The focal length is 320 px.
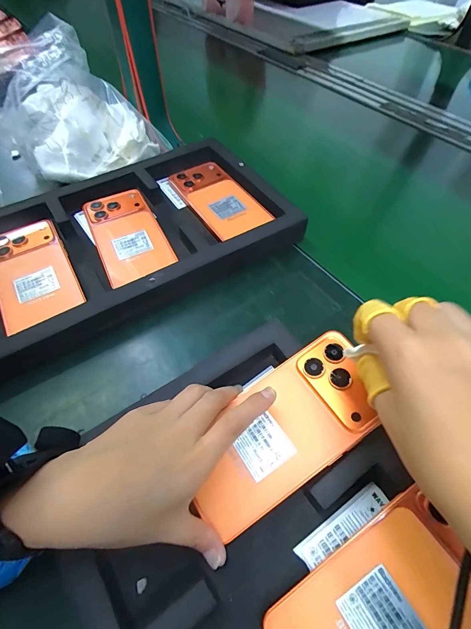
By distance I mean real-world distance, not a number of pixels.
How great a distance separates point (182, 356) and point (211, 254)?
0.354ft

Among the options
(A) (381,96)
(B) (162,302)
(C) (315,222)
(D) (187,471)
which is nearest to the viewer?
(D) (187,471)

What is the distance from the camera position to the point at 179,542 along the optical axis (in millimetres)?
193

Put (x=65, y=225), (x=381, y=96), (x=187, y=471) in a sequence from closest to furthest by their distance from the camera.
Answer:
(x=187, y=471), (x=65, y=225), (x=381, y=96)

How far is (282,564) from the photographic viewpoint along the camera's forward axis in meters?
0.207

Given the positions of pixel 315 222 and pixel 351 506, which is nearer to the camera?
pixel 351 506

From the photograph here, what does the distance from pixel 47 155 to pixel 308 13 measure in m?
1.138

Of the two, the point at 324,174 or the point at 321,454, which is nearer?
the point at 321,454

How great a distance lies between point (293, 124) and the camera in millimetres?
1370

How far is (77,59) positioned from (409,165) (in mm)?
1135

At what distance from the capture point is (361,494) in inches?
8.95

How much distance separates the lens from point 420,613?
0.583 ft

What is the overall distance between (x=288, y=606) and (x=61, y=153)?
0.519 metres

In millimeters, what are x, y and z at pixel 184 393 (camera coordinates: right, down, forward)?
(-37, 56, 228)

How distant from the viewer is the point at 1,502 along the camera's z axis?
0.161 metres

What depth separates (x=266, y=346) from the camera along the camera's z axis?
0.274 metres

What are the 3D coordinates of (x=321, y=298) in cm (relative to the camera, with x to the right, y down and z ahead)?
(9.3, -1.8, 34.4)

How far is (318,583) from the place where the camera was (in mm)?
189

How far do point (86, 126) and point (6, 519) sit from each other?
46.1 cm

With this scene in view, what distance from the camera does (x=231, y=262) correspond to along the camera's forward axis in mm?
342

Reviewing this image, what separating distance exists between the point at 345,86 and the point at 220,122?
53.8cm

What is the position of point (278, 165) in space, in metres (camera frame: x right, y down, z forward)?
(0.211, -0.735, 1.578)

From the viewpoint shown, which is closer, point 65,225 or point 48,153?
point 65,225
